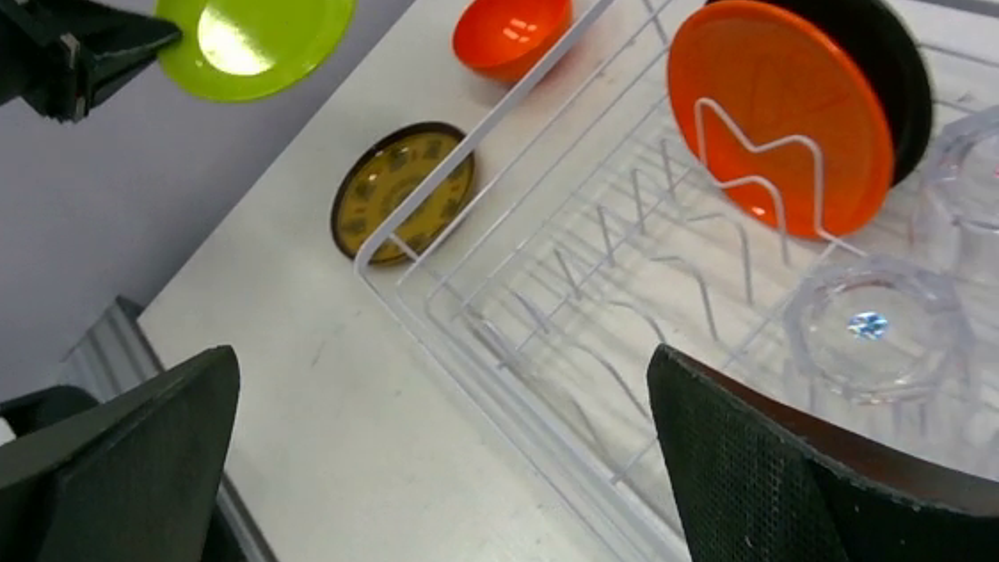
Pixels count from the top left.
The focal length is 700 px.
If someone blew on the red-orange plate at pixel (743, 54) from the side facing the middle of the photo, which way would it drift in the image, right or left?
right
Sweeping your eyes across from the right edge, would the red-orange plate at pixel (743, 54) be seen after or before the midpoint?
before
